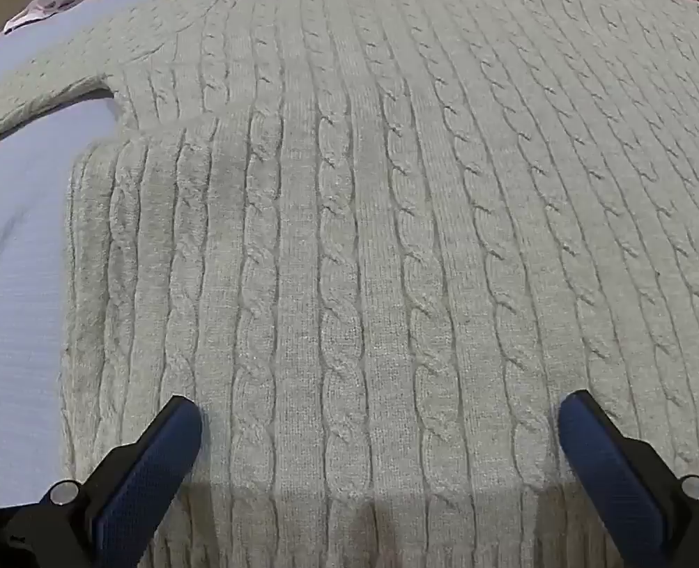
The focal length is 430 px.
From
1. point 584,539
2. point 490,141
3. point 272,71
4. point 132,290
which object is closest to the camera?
point 584,539

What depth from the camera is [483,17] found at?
0.677 feet

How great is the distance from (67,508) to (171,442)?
0.035 meters

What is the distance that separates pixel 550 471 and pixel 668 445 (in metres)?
0.040

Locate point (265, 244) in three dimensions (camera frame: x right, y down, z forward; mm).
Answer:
(-27, -12, 134)

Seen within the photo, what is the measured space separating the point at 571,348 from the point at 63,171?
22.9 centimetres

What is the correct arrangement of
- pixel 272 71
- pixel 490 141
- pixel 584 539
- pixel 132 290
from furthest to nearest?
1. pixel 272 71
2. pixel 490 141
3. pixel 132 290
4. pixel 584 539

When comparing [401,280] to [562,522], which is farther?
[401,280]

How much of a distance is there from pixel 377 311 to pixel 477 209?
5.0 cm

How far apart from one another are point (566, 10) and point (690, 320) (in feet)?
0.723

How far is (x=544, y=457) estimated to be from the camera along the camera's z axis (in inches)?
4.00

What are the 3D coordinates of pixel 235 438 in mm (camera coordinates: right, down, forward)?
(-32, 42, 109)

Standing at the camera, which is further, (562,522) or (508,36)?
(508,36)

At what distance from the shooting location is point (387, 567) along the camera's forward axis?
0.304ft

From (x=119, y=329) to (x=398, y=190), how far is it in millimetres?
105

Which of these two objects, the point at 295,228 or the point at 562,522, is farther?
the point at 295,228

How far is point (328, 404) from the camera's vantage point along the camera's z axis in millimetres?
112

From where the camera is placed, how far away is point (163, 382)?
0.381ft

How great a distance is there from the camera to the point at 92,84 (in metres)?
0.196

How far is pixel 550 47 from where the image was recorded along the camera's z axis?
0.620 ft

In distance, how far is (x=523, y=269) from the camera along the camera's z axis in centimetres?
12.7

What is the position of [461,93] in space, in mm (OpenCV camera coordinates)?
(48, -83, 169)

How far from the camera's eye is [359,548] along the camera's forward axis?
9.5cm
